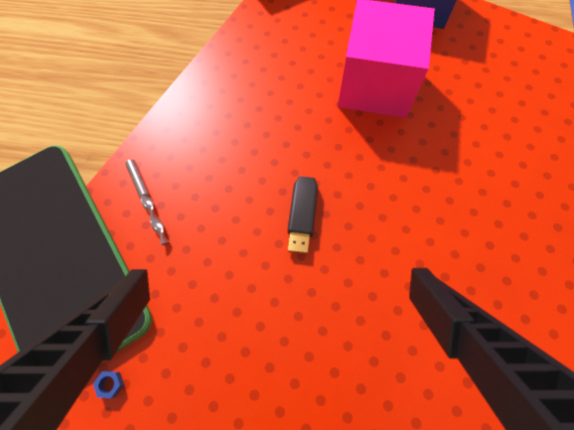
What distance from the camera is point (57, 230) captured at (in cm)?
24.3

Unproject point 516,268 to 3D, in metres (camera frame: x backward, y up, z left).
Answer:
(-0.240, -0.032, -0.138)

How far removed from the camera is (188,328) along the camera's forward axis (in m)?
0.229

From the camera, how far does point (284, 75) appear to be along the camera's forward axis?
0.968 ft

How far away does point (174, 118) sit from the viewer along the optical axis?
0.926 feet

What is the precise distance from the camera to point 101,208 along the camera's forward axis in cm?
25.7

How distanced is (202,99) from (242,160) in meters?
0.060

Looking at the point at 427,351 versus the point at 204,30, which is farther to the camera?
the point at 204,30

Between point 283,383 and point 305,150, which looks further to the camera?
point 305,150

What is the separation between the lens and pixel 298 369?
22.1 centimetres

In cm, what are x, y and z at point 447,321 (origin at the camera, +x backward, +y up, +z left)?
(-11.5, -3.0, -4.6)

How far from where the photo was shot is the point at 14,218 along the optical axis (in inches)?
9.69

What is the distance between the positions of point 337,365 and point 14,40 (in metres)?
0.347

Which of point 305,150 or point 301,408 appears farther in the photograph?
point 305,150

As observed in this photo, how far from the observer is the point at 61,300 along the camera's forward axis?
0.227m

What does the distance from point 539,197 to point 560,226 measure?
0.022m

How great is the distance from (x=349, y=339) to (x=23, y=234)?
208 mm
